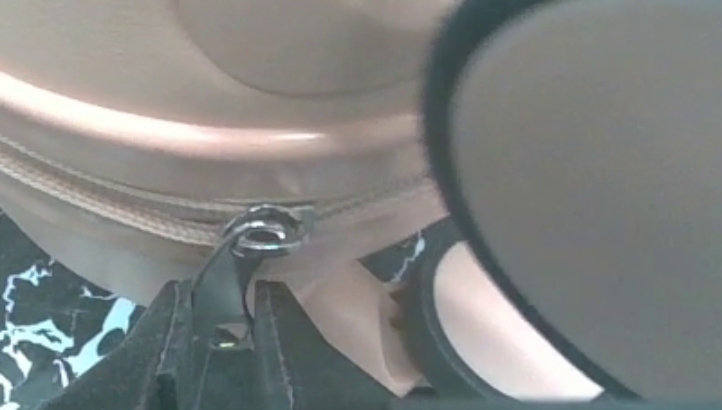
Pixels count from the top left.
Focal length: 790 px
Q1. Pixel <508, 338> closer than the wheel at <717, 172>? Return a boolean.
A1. False

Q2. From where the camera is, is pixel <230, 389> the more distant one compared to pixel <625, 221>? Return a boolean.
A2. True

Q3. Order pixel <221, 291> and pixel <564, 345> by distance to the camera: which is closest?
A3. Pixel <564, 345> is closest.

